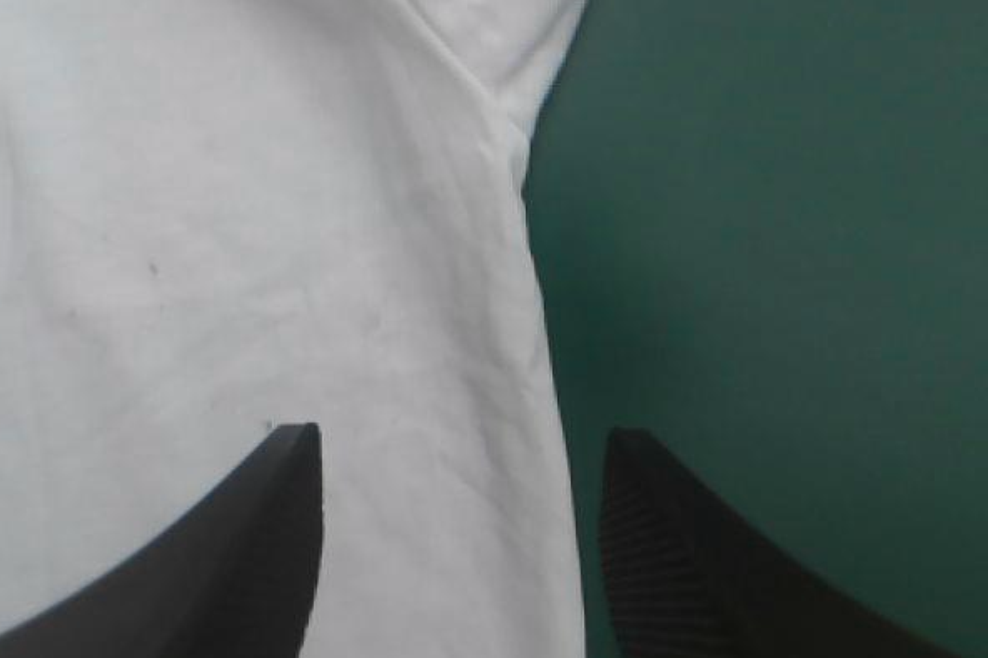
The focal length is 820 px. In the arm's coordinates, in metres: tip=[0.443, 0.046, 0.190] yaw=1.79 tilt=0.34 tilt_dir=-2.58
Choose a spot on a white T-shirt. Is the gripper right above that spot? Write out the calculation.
White T-shirt: at (226, 136)
Where the gripper would land: (500, 372)
Offset right in the image: about -0.078 m
Offset up in the image: about 0.063 m
Image right, in the arm's axes = (cos(yaw), sin(yaw)) = (cos(1.79), sin(1.79)) = (-0.217, 0.976)
Image up, in the arm's axes = (-sin(yaw), cos(yaw)) = (-0.976, -0.217)
Move = offset right * image right + offset up * image up = -0.078 * (-0.217, 0.976) + 0.063 * (-0.976, -0.217) = (-0.045, -0.090) m
Target = tip + move = (0.443, 0.046) + (-0.045, -0.090) = (0.398, -0.044) m
Length of the move = sqrt((-0.045)^2 + (-0.090)^2) = 0.101 m
Lined up (within 0.02 m)? 0.101 >= 0.02, so no
